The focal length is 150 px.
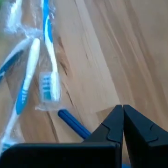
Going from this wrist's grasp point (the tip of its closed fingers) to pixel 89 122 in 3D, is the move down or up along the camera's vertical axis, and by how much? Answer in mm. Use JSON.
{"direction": "down", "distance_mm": 26}

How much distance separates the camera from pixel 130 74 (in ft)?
0.544

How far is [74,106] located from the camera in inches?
7.19

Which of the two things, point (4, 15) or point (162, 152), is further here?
point (4, 15)

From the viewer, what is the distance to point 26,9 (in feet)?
0.678

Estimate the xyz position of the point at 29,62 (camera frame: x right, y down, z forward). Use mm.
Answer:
(-60, -24, 185)

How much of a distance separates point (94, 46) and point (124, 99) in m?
0.072

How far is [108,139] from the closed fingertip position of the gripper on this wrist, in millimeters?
51

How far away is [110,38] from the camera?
0.575 feet

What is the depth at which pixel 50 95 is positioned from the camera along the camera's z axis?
0.592 ft

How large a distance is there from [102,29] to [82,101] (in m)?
0.088

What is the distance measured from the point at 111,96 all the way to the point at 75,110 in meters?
0.045

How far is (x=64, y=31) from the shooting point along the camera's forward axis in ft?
0.631

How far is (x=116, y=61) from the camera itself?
0.171 m

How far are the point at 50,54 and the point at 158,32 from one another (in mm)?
127

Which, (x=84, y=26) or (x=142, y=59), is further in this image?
(x=84, y=26)

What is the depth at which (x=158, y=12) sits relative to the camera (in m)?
0.160

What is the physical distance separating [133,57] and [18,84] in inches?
5.70

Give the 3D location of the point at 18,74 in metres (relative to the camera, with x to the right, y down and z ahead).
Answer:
(-0.080, -0.013, 0.206)

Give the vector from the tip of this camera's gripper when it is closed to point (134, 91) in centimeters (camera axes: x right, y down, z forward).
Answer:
(2.7, -1.1, 5.8)

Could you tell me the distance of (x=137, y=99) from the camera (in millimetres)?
162

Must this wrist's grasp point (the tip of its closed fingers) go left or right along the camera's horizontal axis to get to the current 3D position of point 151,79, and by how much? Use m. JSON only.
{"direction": "right", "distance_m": 0.045}

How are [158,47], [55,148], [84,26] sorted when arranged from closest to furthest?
[55,148]
[158,47]
[84,26]

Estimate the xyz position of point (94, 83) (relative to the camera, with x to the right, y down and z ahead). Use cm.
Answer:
(1.3, -0.1, 17.7)

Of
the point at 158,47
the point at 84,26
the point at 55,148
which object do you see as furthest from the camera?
the point at 84,26

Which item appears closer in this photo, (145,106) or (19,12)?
(145,106)

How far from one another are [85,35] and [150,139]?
0.502 ft
